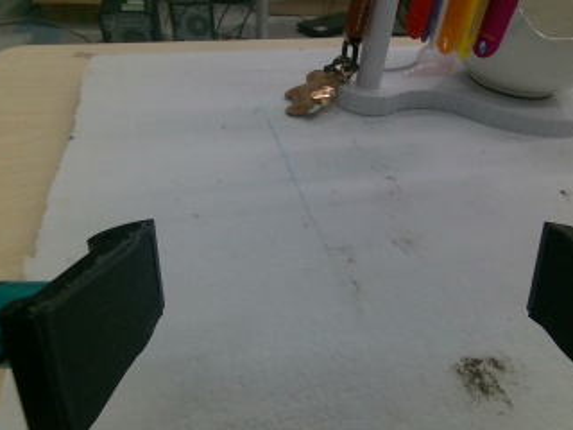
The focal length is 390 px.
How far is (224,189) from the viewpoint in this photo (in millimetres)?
229

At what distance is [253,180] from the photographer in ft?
0.77

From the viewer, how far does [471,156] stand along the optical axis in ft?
0.87

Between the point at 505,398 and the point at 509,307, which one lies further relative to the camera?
the point at 509,307

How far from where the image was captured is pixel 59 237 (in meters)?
0.20

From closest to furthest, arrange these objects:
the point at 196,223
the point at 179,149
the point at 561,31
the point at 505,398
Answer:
the point at 505,398 → the point at 196,223 → the point at 179,149 → the point at 561,31

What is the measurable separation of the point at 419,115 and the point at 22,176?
285 mm

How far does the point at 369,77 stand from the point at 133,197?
0.19 metres

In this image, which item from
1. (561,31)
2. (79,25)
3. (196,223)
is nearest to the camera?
(196,223)

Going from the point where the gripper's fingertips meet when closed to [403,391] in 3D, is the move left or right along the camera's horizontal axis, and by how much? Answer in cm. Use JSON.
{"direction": "right", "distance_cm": 3.0}

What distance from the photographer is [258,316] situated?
0.556ft

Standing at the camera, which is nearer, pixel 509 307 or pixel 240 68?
pixel 509 307

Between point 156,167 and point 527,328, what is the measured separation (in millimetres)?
216

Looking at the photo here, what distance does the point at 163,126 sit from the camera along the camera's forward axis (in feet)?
0.90

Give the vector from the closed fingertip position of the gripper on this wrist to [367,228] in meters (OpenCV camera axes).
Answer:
(0.029, 0.000, 0.098)

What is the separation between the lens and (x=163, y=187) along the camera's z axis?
0.747ft

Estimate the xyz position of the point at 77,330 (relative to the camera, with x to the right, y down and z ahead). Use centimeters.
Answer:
(-3.2, 1.8, 6.1)

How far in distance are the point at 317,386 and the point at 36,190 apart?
0.684ft

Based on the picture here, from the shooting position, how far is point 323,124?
0.29 m

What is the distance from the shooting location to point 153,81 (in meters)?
0.32

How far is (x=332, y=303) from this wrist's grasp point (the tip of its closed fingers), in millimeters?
71

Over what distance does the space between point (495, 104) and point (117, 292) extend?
0.31 metres

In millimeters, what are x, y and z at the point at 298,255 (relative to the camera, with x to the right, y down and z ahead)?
(6, 20, 195)

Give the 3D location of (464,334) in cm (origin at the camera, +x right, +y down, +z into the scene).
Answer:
(7.8, 5.2, 16.7)

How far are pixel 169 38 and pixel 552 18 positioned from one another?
58.68 inches

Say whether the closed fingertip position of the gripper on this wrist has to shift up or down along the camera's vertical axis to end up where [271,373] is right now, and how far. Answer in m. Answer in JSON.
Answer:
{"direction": "down", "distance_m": 0.054}

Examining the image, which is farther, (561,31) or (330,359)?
(561,31)
